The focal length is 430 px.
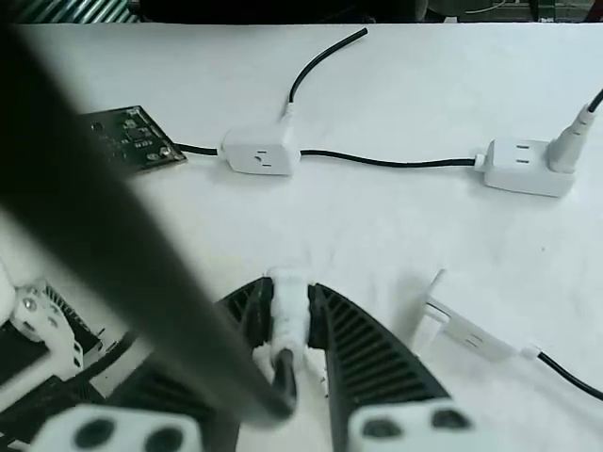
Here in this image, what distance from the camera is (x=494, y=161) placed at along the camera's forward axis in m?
0.259

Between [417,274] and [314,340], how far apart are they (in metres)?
0.148

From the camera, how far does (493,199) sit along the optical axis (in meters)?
0.266

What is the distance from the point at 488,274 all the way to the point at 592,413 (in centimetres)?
8.0

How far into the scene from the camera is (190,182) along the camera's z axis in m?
0.310

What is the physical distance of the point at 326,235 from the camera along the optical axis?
0.270 m

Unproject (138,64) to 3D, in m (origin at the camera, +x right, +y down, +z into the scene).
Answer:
(-0.145, -0.143, 0.395)

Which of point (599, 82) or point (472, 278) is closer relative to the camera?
point (472, 278)

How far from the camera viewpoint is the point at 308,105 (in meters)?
0.333

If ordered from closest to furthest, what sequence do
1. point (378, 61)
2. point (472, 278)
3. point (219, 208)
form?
point (472, 278), point (219, 208), point (378, 61)

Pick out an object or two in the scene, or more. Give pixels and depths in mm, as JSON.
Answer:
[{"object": "white plug", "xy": [288, 325], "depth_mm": 113}]

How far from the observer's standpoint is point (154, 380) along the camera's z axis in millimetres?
82

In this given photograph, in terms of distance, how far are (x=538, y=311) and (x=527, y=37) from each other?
0.745ft

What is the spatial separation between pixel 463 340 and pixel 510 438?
4.8cm

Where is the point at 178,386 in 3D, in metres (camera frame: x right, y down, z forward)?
(-0.023, 0.032, 0.082)

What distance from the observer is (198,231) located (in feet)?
0.940

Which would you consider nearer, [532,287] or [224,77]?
[532,287]

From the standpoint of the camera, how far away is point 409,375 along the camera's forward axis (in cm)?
8.7
